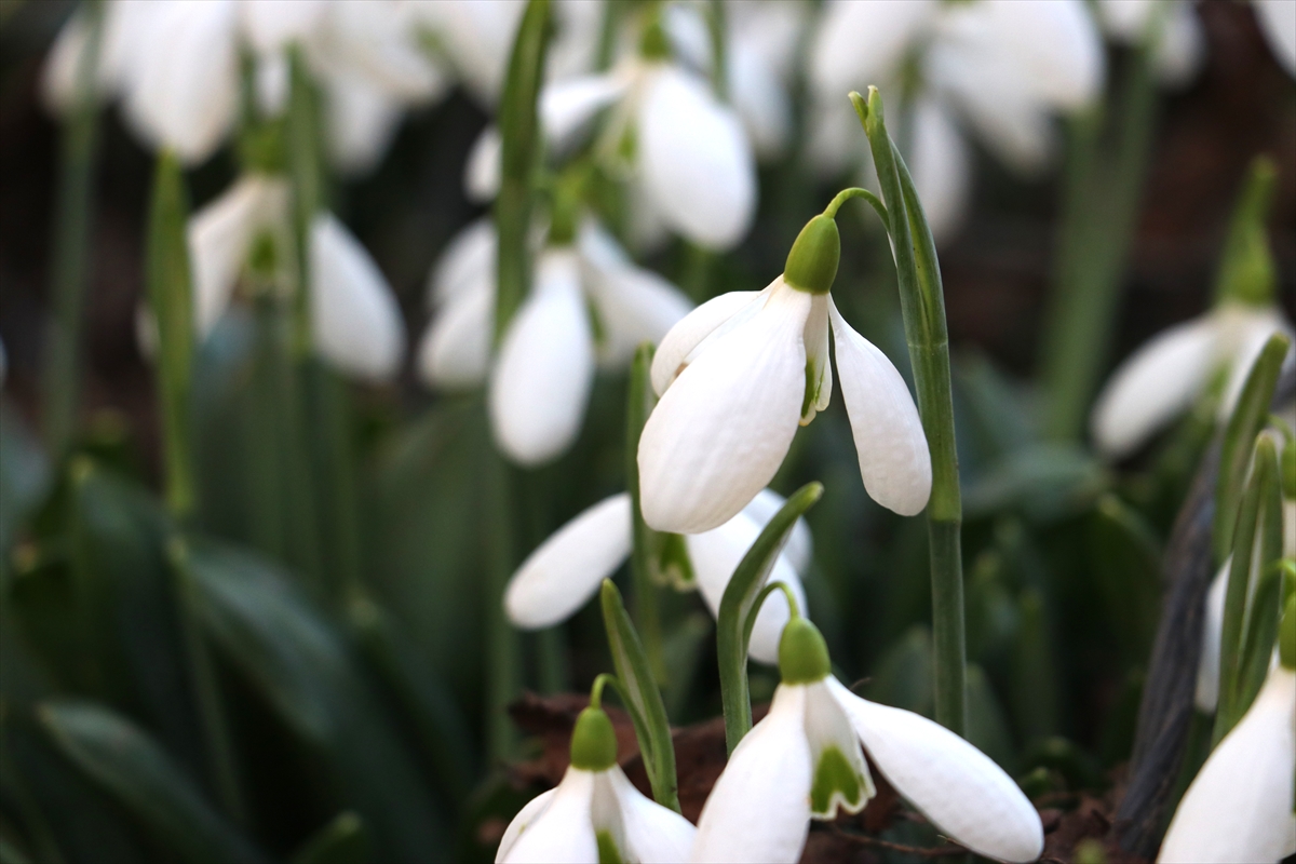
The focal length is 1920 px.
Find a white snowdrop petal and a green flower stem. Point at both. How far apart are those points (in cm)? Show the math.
White snowdrop petal: at (726, 420), depth ~ 17.6 cm
Green flower stem: at (928, 403), depth ~ 18.8 cm
Gap across the image ~ 2.0 cm
Depth gap = 18.8 - 17.6 = 1.2 cm
Total distance = sqrt(gap across the image**2 + depth gap**2) = sqrt(2.0**2 + 1.2**2) = 2.3 cm
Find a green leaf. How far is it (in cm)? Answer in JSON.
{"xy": [741, 608], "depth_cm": 18.4}
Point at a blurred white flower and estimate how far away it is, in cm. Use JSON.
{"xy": [610, 550], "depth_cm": 22.4}
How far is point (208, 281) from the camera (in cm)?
32.1
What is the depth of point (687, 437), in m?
0.177
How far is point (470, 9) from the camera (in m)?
0.310
